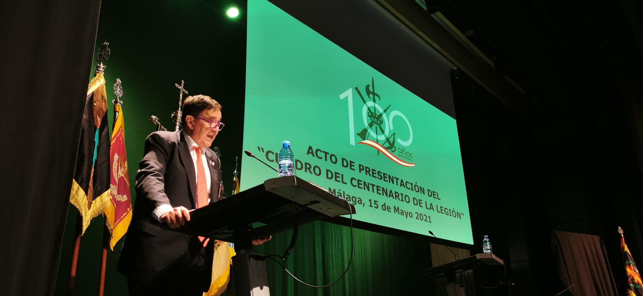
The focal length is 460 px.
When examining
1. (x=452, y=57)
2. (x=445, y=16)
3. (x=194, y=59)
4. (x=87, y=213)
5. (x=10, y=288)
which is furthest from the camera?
(x=452, y=57)

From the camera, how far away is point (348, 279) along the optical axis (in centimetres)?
400

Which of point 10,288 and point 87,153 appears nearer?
point 10,288

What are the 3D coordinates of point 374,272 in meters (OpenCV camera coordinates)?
(0.49, 1.17, 4.30)

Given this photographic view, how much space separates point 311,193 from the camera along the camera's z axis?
138 centimetres

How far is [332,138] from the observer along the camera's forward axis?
3359mm

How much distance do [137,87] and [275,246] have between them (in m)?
1.51

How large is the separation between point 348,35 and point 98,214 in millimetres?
2784

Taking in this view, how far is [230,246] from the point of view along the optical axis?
2.67 metres

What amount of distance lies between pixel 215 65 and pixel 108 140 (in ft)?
3.53

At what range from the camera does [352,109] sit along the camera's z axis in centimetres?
368

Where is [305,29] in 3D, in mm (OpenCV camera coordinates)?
(-124, -917, 3541)

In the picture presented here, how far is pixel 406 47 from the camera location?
5047 millimetres

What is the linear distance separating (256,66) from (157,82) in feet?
2.03

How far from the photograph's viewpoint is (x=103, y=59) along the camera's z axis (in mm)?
2338

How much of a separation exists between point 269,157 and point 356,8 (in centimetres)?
228

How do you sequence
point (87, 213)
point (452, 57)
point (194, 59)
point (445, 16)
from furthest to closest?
point (452, 57), point (445, 16), point (194, 59), point (87, 213)

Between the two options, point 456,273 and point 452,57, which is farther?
point 452,57

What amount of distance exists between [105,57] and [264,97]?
95 centimetres

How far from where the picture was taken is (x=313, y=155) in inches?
123

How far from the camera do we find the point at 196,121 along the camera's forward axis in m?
2.19

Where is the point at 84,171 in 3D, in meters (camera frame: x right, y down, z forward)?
(-1.06, 0.11, 2.06)

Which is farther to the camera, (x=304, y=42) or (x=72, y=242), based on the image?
(x=304, y=42)
